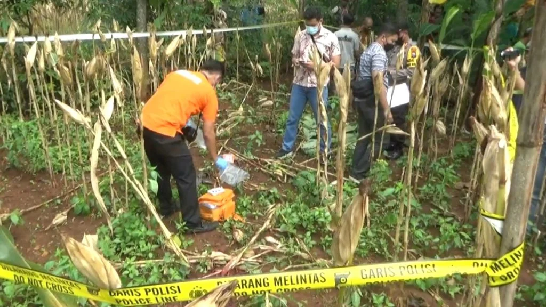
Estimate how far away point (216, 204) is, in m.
3.436
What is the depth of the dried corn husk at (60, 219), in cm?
332.6
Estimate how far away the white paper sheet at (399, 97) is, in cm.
432.8
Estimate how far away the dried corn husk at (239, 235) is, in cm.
325.0
